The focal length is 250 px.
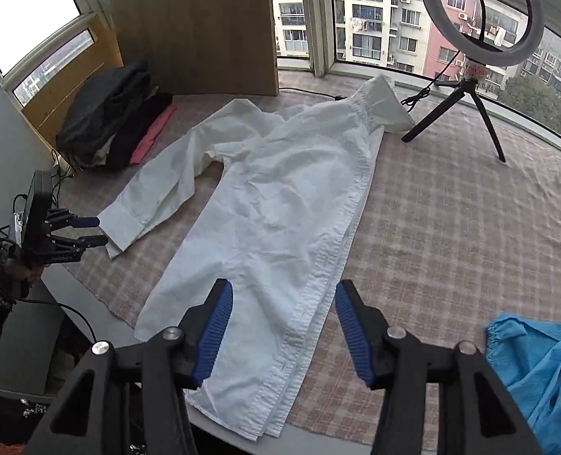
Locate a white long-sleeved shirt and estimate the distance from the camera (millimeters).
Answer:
(282, 191), 366 millimeters

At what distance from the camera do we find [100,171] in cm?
51.3

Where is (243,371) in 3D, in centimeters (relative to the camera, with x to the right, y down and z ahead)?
(-4.5, 17.6, 27.2)

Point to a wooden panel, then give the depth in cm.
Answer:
[200,18], 40.6 cm

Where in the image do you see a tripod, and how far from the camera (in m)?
(466, 86), 0.327 m

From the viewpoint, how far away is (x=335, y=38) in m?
0.49

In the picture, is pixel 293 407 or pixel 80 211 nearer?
pixel 293 407

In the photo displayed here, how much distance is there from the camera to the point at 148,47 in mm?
488

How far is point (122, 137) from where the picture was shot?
453 mm

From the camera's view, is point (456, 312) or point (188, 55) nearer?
point (456, 312)

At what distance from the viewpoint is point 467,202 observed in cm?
34.0

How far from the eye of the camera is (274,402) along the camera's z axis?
248 millimetres

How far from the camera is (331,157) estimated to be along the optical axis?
0.39 metres

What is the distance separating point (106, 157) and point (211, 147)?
0.27m

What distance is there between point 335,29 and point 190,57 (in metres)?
0.36

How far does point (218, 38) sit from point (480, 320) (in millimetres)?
722

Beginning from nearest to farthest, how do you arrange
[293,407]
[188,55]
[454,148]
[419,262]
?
[293,407] → [419,262] → [454,148] → [188,55]

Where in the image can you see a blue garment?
(550, 376)

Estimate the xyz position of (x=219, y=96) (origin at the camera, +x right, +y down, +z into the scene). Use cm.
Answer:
(-15.9, -33.6, 57.7)

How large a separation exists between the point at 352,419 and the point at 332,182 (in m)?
0.33

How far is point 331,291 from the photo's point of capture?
0.31 m
